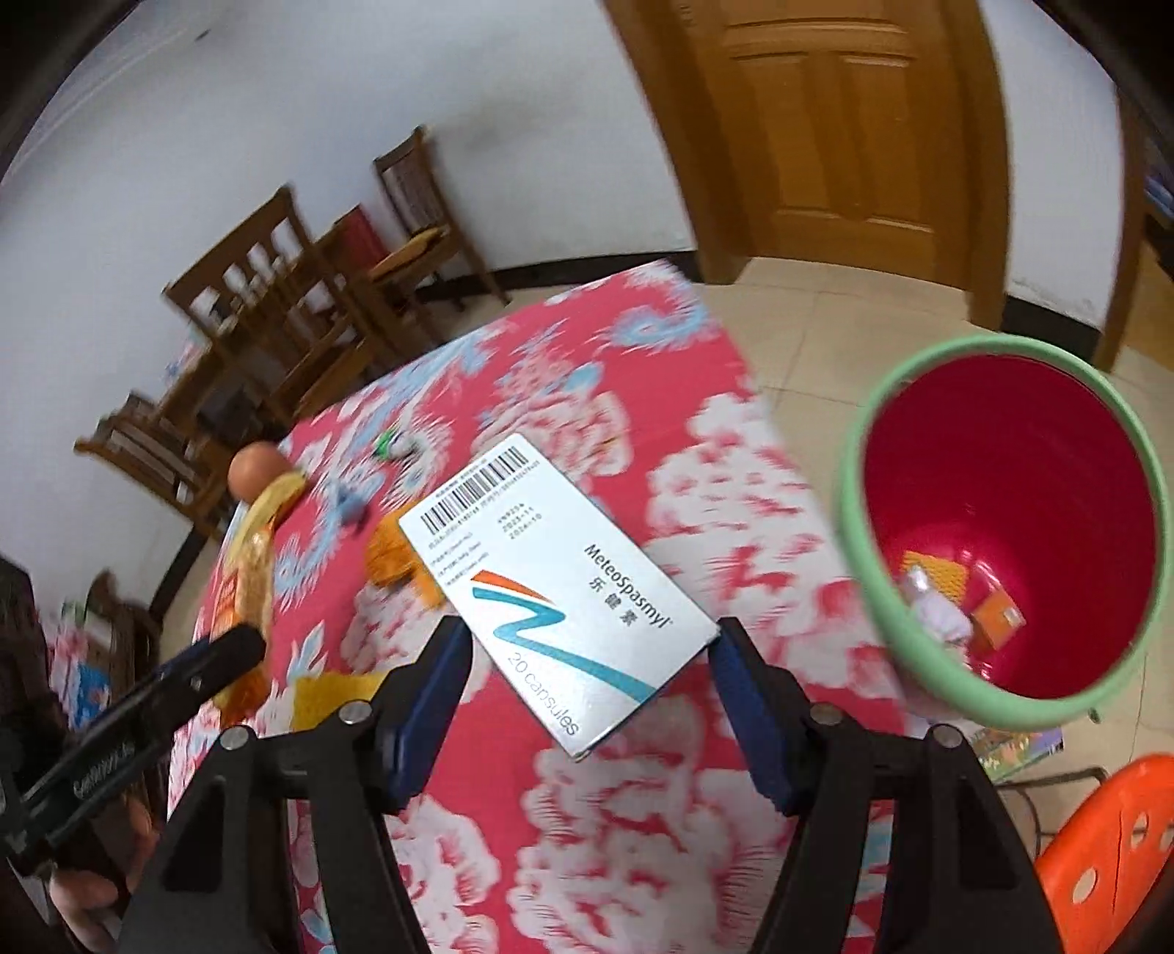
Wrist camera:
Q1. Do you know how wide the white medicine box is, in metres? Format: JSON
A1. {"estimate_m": 0.047}

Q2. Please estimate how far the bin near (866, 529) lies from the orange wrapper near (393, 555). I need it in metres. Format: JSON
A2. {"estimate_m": 0.254}

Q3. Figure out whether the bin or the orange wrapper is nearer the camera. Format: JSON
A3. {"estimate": "bin"}

